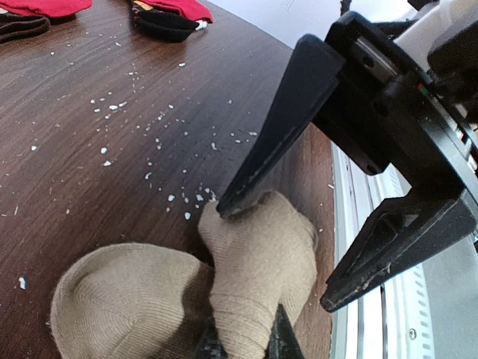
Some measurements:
Question: Would the red sock at 190,9 lead if the tan sock at 261,248 and the red sock at 190,9 got reeled in toward the camera together?
Answer: no

Question: With only the camera's flash as light, would the red sock at 190,9 receive more flash light than the tan sock at 261,248?
Answer: no

